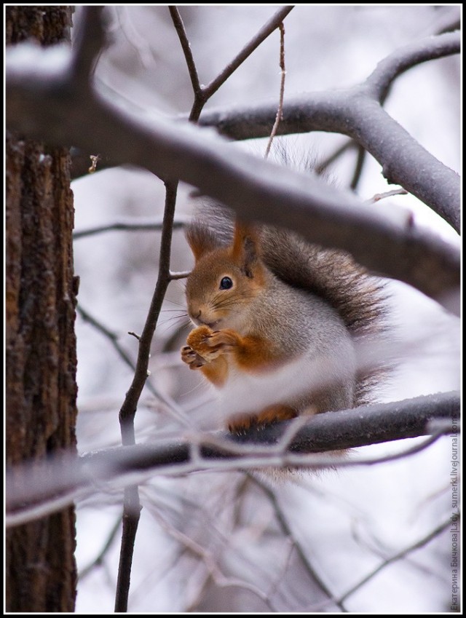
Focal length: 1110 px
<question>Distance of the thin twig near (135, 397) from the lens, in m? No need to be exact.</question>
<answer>0.83</answer>
